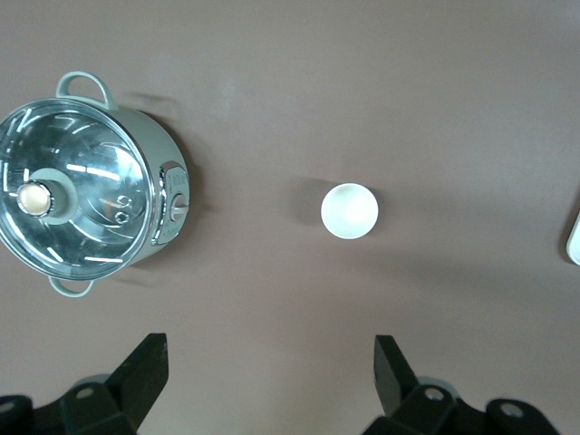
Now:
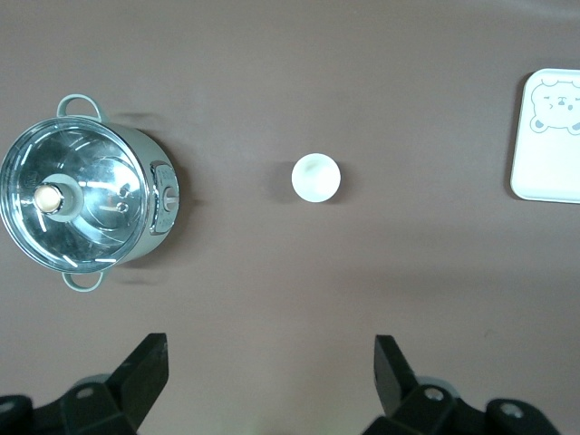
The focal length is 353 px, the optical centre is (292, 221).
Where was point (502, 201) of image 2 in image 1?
[553, 263]
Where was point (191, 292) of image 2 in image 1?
[190, 301]
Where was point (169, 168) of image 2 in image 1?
[182, 170]
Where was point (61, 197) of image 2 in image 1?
[51, 198]
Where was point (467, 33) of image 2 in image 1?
[559, 59]
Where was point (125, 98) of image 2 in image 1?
[140, 75]
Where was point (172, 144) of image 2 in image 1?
[188, 137]
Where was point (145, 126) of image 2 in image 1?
[160, 111]
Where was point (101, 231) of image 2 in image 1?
[99, 226]
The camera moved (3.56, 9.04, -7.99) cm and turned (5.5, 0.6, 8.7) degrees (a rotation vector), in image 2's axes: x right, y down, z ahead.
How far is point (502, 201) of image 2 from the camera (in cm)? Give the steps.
In image 1: (553, 263)
Lens distortion: small
Without the rotation = (553, 263) rotated by (-5.5, -0.6, -8.7) degrees = (556, 257)
Parallax in y = 257 - 201 = 56 px
Pixels from centre = 257 - 221 = 36 px
Depth = (focal length × move down - pixels from centre × move ahead) / parallax = (353 × 9.04 - 36 × (-7.99)) / 56 = (3191.12 - (-287.64)) / 56 = 3478.76 / 56 = 62.1 cm
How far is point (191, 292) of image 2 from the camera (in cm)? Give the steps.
In image 1: (190, 301)
Lens distortion: small
Without the rotation = (190, 301) rotated by (-5.5, -0.6, -8.7) degrees = (199, 353)
Parallax in y = 353 - 292 = 61 px
Pixels from centre = 353 - 221 = 132 px
Depth = (focal length × move down - pixels from centre × move ahead) / parallax = (353 × 9.04 - 132 × (-7.99)) / 61 = (3191.12 - (-1054.68)) / 61 = 4245.8 / 61 = 69.6 cm
